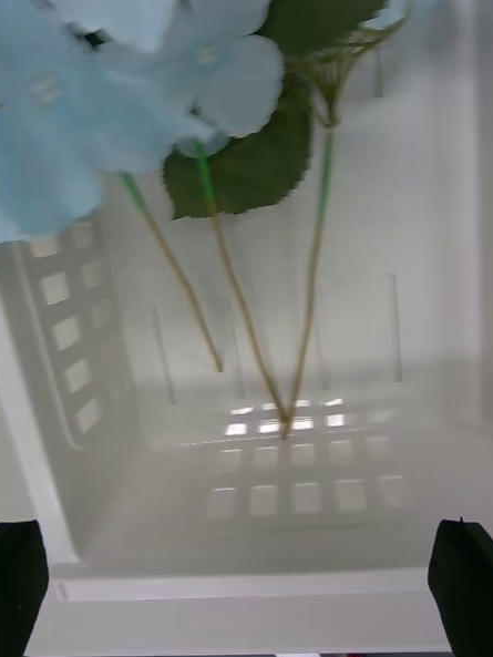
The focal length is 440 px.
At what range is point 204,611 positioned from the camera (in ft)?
1.243

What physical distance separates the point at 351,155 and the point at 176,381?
0.186m

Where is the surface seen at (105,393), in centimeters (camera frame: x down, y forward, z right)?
(4.1, 27.2, -8.8)

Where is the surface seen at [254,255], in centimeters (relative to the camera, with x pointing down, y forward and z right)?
(-4.7, 27.8, 0.5)

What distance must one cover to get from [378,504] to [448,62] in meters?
0.249

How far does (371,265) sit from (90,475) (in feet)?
0.690

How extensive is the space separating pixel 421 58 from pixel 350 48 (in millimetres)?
43

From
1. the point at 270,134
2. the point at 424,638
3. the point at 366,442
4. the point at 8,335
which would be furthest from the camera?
the point at 424,638

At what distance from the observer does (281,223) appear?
0.889 feet

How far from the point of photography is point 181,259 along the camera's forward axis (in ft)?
0.927

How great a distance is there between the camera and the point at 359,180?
26.0cm

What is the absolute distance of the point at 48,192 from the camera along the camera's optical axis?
0.359 feet

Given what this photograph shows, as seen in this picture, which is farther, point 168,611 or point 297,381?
point 168,611

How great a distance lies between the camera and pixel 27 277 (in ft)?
0.692

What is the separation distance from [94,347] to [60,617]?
11.70 inches

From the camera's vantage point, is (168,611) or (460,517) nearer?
(460,517)

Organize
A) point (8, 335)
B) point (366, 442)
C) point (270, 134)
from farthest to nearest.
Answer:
1. point (366, 442)
2. point (270, 134)
3. point (8, 335)

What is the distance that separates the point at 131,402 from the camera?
11.95 inches

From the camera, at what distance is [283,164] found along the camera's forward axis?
0.247m

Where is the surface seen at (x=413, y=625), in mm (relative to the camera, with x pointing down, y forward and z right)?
(246, 362, 138)

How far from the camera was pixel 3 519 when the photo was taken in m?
0.366

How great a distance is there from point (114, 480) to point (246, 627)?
0.702 feet

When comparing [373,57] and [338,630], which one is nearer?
[373,57]
